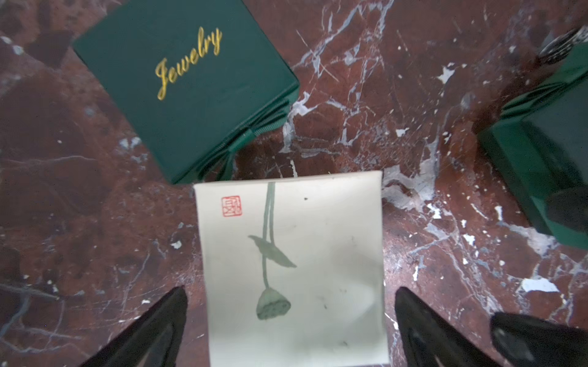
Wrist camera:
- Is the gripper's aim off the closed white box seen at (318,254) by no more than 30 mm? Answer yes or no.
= yes
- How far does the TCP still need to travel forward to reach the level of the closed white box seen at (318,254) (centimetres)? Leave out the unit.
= 1.0
